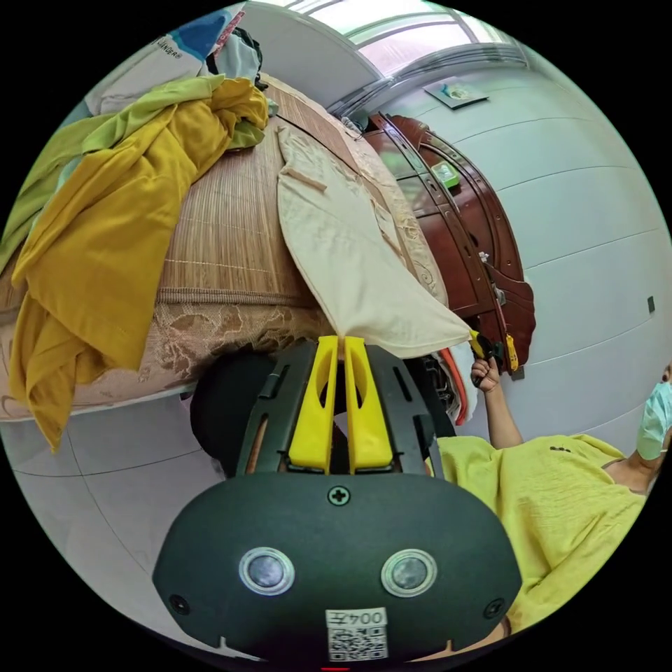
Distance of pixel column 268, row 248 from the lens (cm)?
roughly 31.1cm
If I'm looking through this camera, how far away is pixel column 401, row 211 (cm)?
roughly 114.1cm
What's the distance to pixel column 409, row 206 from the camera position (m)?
roughly 1.173m
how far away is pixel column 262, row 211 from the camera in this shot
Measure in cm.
roughly 32.3cm
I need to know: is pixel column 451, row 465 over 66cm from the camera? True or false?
false
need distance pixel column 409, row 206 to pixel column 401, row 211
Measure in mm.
roughly 111mm
